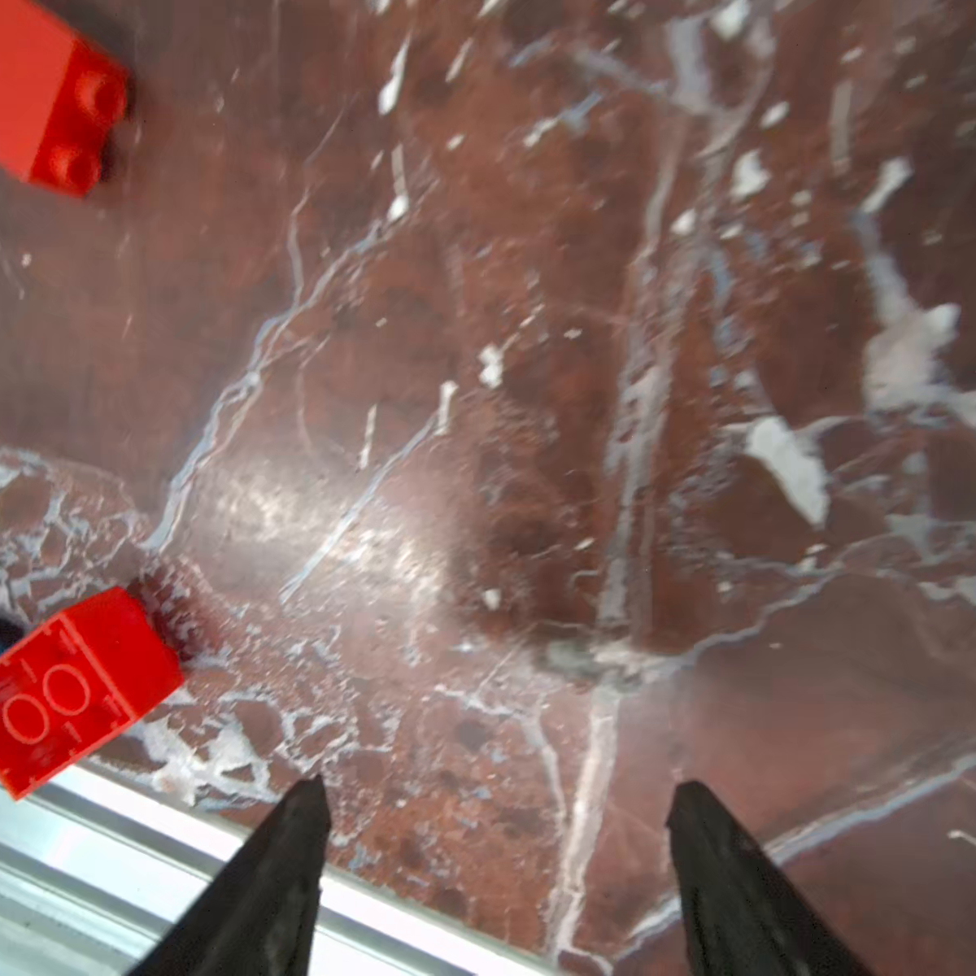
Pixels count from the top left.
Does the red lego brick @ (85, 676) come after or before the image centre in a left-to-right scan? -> Before.
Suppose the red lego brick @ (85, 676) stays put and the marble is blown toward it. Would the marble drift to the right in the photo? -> No.
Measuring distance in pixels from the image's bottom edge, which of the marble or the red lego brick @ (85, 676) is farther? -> The marble.
